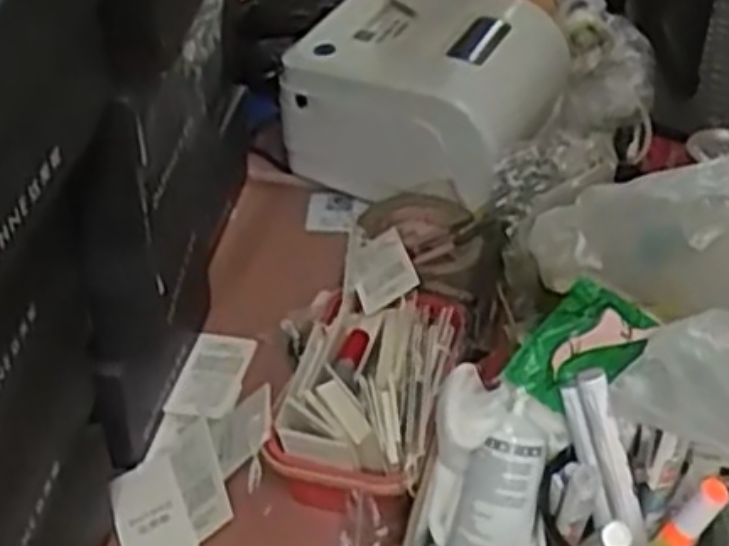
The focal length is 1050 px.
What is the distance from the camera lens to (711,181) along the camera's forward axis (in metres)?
0.575

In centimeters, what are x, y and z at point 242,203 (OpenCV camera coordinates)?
(-10.3, -6.0, 90.6)

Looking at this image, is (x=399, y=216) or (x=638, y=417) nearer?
(x=638, y=417)

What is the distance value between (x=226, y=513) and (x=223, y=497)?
0.011 meters

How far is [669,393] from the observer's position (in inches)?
20.08

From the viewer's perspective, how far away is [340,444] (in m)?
0.606

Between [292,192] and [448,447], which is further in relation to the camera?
[292,192]

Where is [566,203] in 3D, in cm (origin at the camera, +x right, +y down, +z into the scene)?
(12.4, -4.3, 63.3)

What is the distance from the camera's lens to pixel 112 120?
489mm

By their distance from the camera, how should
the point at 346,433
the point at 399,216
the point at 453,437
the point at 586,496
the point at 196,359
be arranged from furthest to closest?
the point at 399,216 → the point at 196,359 → the point at 346,433 → the point at 453,437 → the point at 586,496

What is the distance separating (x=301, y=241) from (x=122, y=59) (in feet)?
1.298

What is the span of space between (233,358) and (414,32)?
306 millimetres

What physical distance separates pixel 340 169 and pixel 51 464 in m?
0.404

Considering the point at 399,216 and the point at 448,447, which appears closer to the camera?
the point at 448,447

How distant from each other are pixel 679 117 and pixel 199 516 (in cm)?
55.5

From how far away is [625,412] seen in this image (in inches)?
20.77

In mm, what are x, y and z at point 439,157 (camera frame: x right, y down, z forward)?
(62, -95, 856)

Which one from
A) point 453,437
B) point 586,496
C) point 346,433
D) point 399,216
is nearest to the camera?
point 586,496

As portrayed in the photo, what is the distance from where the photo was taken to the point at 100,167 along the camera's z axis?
0.506 metres

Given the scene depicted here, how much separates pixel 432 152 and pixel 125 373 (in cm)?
33.1

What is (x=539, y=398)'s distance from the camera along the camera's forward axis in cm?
55.7

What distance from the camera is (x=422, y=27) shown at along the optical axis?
850 mm

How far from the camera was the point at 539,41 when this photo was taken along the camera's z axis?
86.6cm
